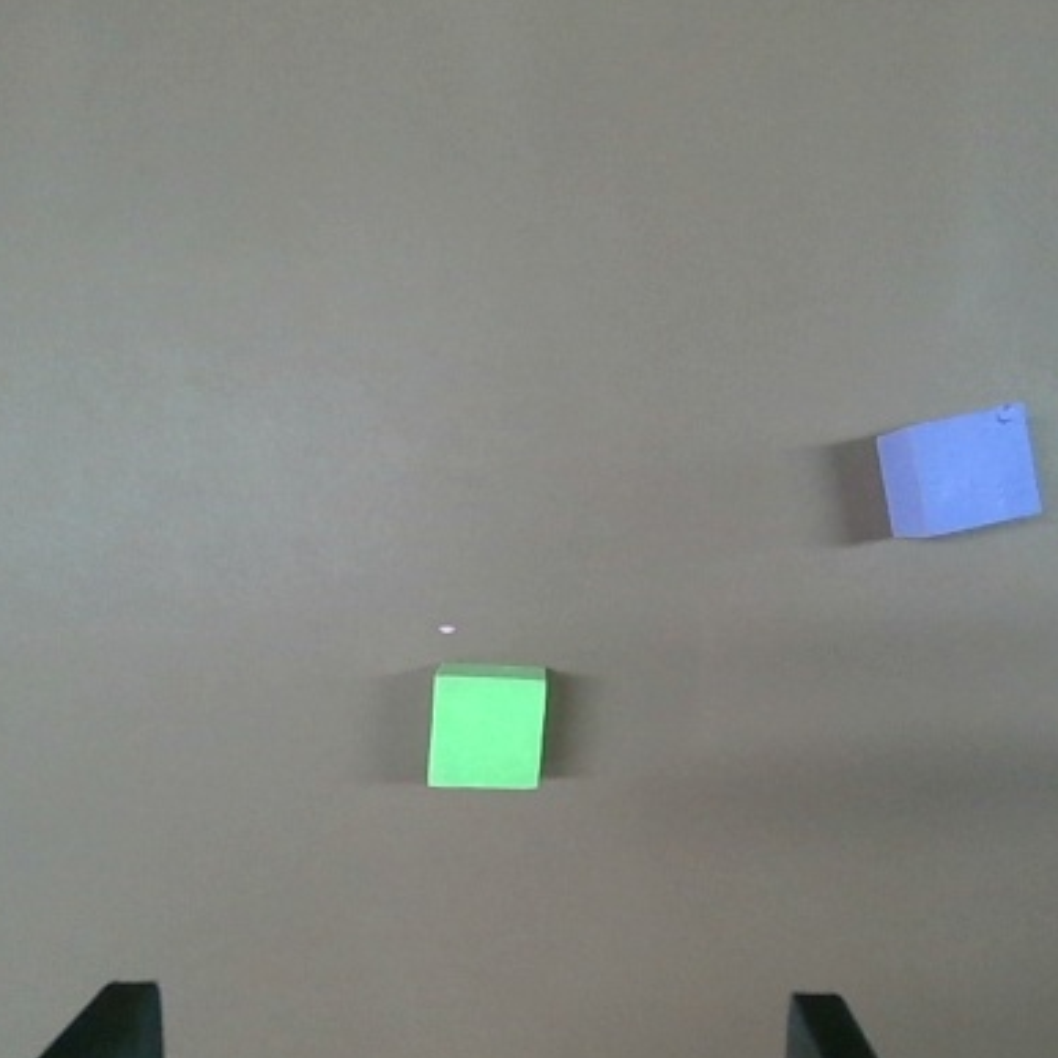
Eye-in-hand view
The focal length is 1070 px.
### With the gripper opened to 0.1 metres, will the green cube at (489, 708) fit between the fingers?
yes

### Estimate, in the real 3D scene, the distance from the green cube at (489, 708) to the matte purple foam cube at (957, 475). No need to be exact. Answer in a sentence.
Measured in 3D, the distance from the green cube at (489, 708) to the matte purple foam cube at (957, 475) is 0.28 metres.

